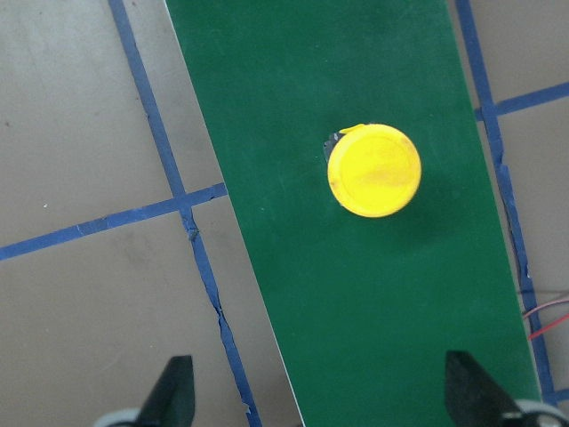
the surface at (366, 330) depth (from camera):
0.26 m
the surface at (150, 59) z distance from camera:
0.31 m
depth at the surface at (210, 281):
0.33 m
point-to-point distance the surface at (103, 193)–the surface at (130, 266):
0.06 m
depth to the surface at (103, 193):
0.32 m
